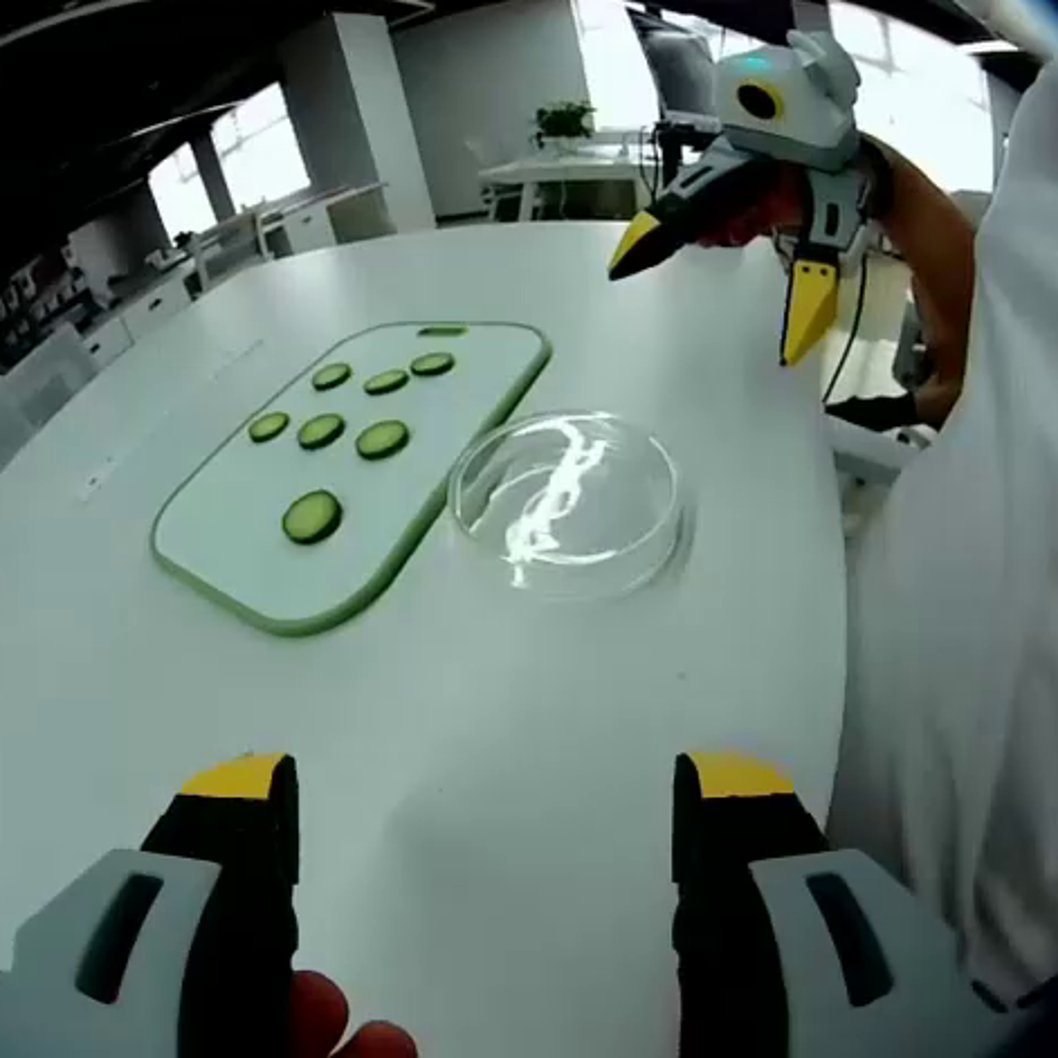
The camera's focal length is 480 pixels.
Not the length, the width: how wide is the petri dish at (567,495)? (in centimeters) 11 centimeters.
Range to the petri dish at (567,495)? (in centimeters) 23 centimeters.
